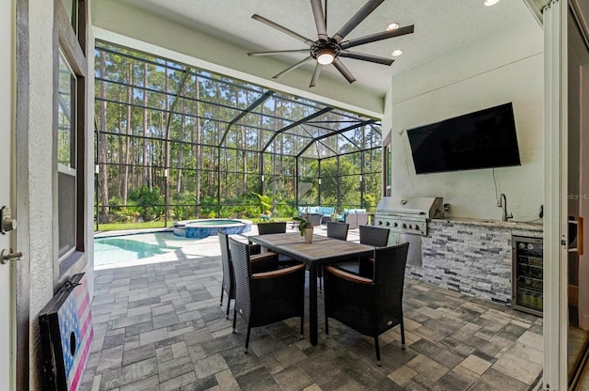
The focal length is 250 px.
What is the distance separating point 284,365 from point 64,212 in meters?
2.23

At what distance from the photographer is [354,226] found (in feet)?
31.7

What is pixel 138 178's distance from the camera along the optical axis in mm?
12940

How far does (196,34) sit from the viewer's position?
3.79m

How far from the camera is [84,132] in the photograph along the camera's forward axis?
2.59 meters

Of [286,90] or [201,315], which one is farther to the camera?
[286,90]

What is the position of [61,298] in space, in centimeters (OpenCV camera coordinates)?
(-139, 62, 151)

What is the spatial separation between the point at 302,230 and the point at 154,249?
502cm

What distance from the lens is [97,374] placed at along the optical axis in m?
1.84

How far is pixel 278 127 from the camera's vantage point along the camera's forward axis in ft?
34.3

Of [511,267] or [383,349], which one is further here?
[511,267]

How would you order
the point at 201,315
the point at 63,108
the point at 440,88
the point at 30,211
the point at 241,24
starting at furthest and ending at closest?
1. the point at 440,88
2. the point at 241,24
3. the point at 201,315
4. the point at 63,108
5. the point at 30,211

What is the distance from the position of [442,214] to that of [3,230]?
4712mm

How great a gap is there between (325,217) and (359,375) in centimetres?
865

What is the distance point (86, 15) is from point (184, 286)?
3.46 meters

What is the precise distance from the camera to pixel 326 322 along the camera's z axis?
2373 mm

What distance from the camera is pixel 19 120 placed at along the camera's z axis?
1.11 meters

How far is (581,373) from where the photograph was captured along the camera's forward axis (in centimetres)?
193

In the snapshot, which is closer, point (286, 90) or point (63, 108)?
point (63, 108)

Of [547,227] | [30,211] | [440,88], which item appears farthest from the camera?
[440,88]

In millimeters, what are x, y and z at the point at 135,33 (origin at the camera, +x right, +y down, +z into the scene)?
(-2106, -2155, 3362)

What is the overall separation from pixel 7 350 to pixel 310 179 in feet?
44.2

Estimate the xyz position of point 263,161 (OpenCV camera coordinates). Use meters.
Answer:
(-1.58, -1.76, 13.02)
